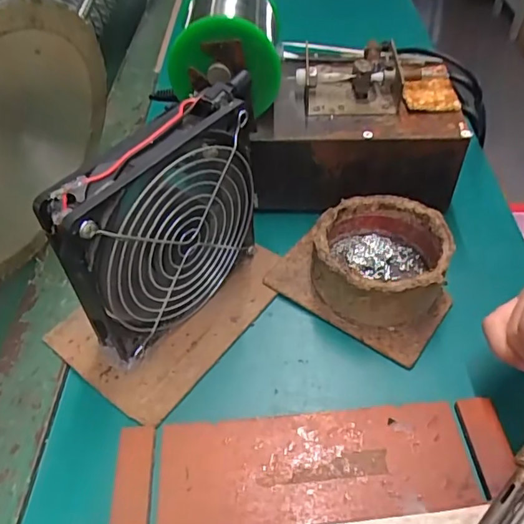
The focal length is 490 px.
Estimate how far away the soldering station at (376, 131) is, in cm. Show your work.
Endpoints: (250, 136), (472, 136)
Real span ≈ 17.0 cm
Span in the image = 472 − 250 = 222 px
Distance = focal length × real span ÷ span in the image = 490 × 17.0 ÷ 222 = 37.5 cm
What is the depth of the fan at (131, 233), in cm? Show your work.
Endpoints: (35, 215), (250, 75)
Real span ≈ 14.5 cm
Span in the image = √((250 − 35)² + (215 − 75)²) = 257 px
Distance = focal length × real span ÷ span in the image = 490 × 14.5 ÷ 257 = 27.6 cm
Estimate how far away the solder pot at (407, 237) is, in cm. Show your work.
Endpoints: (311, 250), (455, 250)
Real span ≈ 9.2 cm
Span in the image = 455 − 311 = 144 px
Distance = focal length × real span ÷ span in the image = 490 × 9.2 ÷ 144 = 31.3 cm
